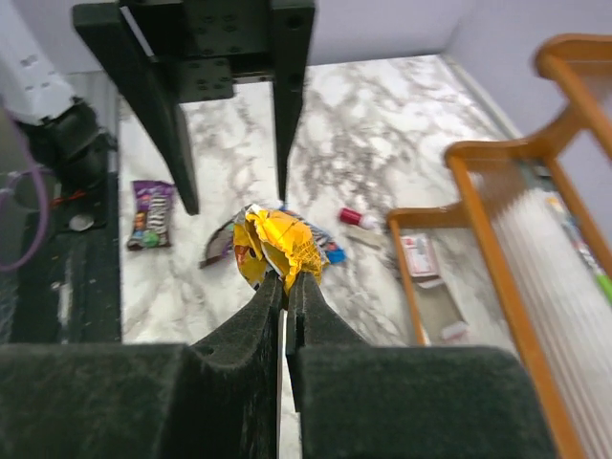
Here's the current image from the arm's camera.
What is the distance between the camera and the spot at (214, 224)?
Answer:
0.565 metres from the camera.
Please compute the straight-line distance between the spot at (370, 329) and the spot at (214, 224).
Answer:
About 0.272 metres apart.
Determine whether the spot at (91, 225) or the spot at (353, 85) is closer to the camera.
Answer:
the spot at (91, 225)
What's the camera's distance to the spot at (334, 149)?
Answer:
About 0.673 metres from the camera.
